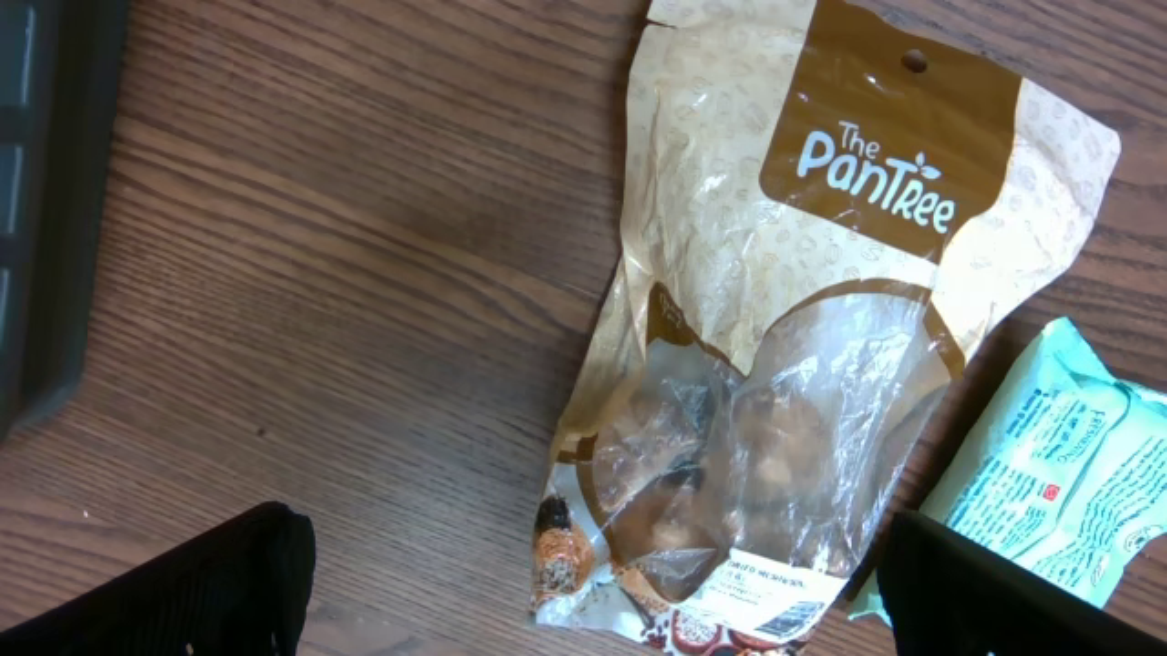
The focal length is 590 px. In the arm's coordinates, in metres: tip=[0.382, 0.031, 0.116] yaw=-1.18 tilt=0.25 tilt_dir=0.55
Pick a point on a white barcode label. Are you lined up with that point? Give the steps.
White barcode label: at (786, 598)
Going straight down, the gripper lands at: (596, 359)
Offset right in the image ~ 0.064 m
Offset up in the image ~ -0.072 m
Image right, in the arm's axes = (cos(yaw), sin(yaw)) = (cos(-1.18), sin(-1.18)) = (0.381, -0.925)
Image up, in the arm's axes = (-sin(yaw), cos(yaw)) = (0.925, 0.381)
Move = offset right * image right + offset up * image up = 0.064 * (0.381, -0.925) + (-0.072) * (0.925, 0.381) = (-0.042, -0.087) m
Goal = tip + move = (0.382, 0.031) + (-0.042, -0.087) = (0.340, -0.056) m
Distance to move = sqrt((-0.042)**2 + (-0.087)**2) = 0.097 m
Lined up (within 0.02 m)? 0.097 >= 0.02, so no
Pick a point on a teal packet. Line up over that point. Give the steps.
Teal packet: at (1069, 463)
Going straight down, the gripper lands at: (596, 359)
Offset right in the image ~ 0.153 m
Offset up in the image ~ -0.027 m
Image right, in the arm's axes = (cos(yaw), sin(yaw)) = (cos(-1.18), sin(-1.18)) = (0.381, -0.925)
Image up, in the arm's axes = (-sin(yaw), cos(yaw)) = (0.925, 0.381)
Move = offset right * image right + offset up * image up = 0.153 * (0.381, -0.925) + (-0.027) * (0.925, 0.381) = (0.033, -0.152) m
Goal = tip + move = (0.382, 0.031) + (0.033, -0.152) = (0.415, -0.121) m
Distance to move = sqrt(0.033**2 + (-0.152)**2) = 0.156 m
Lined up before the move (within 0.02 m)? 0.156 >= 0.02, so no
